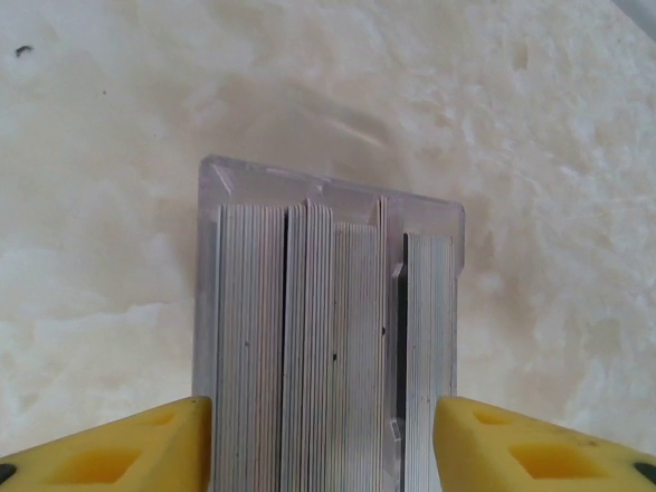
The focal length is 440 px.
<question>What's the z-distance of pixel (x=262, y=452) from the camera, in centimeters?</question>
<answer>9.2 cm</answer>
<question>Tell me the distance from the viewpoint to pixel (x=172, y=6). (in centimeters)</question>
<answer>16.5 cm</answer>
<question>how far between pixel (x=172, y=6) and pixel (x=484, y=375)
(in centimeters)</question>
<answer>21.8 cm</answer>
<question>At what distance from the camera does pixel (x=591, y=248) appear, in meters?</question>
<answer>0.270 m</answer>
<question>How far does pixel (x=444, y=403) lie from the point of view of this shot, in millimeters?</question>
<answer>87 mm</answer>
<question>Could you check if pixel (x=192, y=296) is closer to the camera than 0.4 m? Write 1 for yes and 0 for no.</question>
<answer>1</answer>
